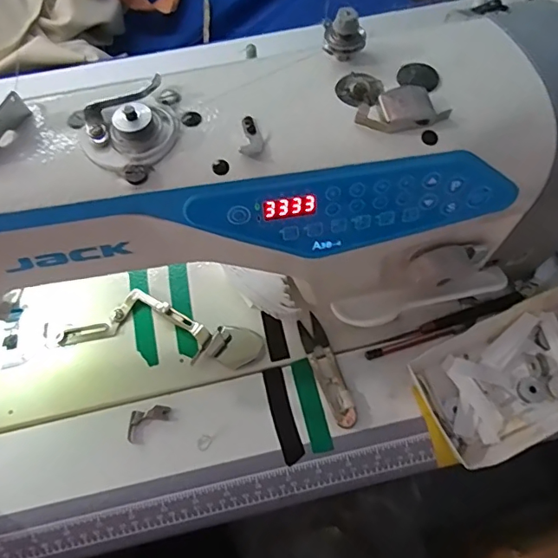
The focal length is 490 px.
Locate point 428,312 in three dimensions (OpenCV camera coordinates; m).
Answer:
(0.140, 0.031, 0.459)

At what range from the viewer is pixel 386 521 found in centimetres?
99.0

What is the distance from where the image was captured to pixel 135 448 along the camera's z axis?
1.325ft

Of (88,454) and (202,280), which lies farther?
(202,280)

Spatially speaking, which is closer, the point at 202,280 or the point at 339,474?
the point at 339,474

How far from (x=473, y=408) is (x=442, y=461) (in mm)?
55

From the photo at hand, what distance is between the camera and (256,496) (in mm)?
400

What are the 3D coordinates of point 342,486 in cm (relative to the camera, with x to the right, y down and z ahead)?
(5.3, 17.3, 41.2)

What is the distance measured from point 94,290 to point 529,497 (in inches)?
32.81

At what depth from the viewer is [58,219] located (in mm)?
256

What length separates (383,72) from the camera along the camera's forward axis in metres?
0.282

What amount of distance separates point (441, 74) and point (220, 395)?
0.299 meters

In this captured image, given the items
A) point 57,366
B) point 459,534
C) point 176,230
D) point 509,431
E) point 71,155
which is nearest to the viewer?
point 71,155

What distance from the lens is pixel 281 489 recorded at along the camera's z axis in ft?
1.317

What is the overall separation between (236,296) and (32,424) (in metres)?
0.205

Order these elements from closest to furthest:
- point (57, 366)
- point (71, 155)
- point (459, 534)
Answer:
point (71, 155), point (57, 366), point (459, 534)

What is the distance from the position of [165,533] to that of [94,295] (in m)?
0.214

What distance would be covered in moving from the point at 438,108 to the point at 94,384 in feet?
1.155

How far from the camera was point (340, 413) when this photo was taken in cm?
40.9

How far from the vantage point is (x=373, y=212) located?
0.284m

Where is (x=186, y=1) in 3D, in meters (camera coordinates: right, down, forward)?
(-0.147, -0.441, 0.754)

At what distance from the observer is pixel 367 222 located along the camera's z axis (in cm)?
28.8
